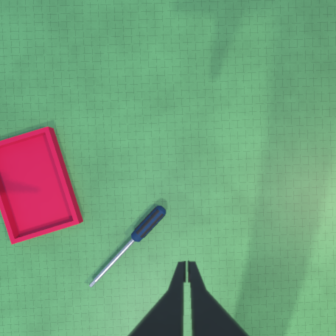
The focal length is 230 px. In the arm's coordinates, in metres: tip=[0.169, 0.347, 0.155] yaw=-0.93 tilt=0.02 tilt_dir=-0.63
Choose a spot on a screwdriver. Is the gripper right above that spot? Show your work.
Screwdriver: at (136, 236)
Spot straight below the gripper: (182, 208)
Gap right in the image: about -0.060 m
Gap up in the image: about -0.033 m
Image right, in the arm's axes = (cos(yaw), sin(yaw)) = (cos(-0.93), sin(-0.93)) = (0.598, -0.802)
Image up, in the arm's axes = (-sin(yaw), cos(yaw)) = (0.802, 0.598)
Move = gap right * image right + gap up * image up = -0.060 * (0.598, -0.802) + (-0.033) * (0.802, 0.598) = (-0.062, 0.028) m
Goal = tip + move = (0.169, 0.347) + (-0.062, 0.028) = (0.107, 0.375) m
Distance to move = sqrt((-0.062)^2 + 0.028^2) = 0.068 m
Lined up (within 0.02 m)? 0.068 >= 0.02, so no
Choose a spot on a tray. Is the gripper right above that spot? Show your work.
Tray: at (32, 184)
Spot straight below the gripper: (182, 208)
Gap right in the image: about -0.198 m
Gap up in the image: about 0.034 m
Image right, in the arm's axes = (cos(yaw), sin(yaw)) = (cos(-0.93), sin(-0.93)) = (0.598, -0.802)
Image up, in the arm's axes = (-sin(yaw), cos(yaw)) = (0.802, 0.598)
Move = gap right * image right + gap up * image up = -0.198 * (0.598, -0.802) + 0.034 * (0.802, 0.598) = (-0.091, 0.179) m
Goal = tip + move = (0.169, 0.347) + (-0.091, 0.179) = (0.078, 0.526) m
Distance to move = sqrt((-0.091)^2 + 0.179^2) = 0.201 m
Lined up (within 0.02 m)? 0.201 >= 0.02, so no
